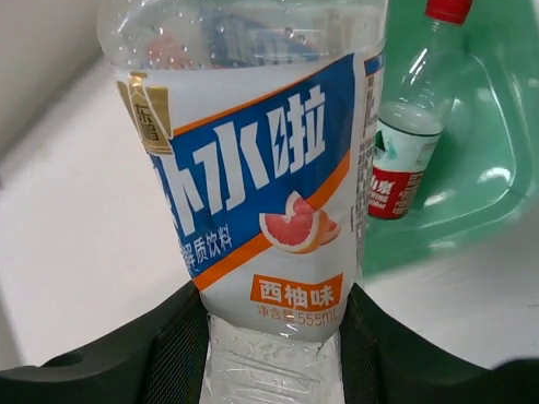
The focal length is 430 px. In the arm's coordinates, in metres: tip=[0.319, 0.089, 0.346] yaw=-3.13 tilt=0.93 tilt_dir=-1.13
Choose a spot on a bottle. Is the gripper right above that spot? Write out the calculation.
Bottle: pixel (414, 110)
Going straight down, the gripper lands at: (276, 284)
Offset right in the image: about -0.009 m (measured in the arm's xy plane; from this camera angle, the point appears right of the landing spot)
Offset up in the image: about 0.107 m
Image right, in the arm's axes = (cos(yaw), sin(yaw)) = (cos(-3.13), sin(-3.13)) = (-1.000, -0.012)
Image up, in the arm's axes = (-sin(yaw), cos(yaw)) = (0.012, -1.000)
Move = offset right * image right + offset up * image up = -0.009 * (-1.000, -0.012) + 0.107 * (0.012, -1.000) = (0.010, -0.107) m
New position = tip + move = (0.319, 0.089) + (0.010, -0.107) = (0.329, -0.018) m
Distance to move = sqrt(0.010^2 + (-0.107)^2) = 0.107 m
Lined up (within 0.02 m)? 0.107 >= 0.02, so no
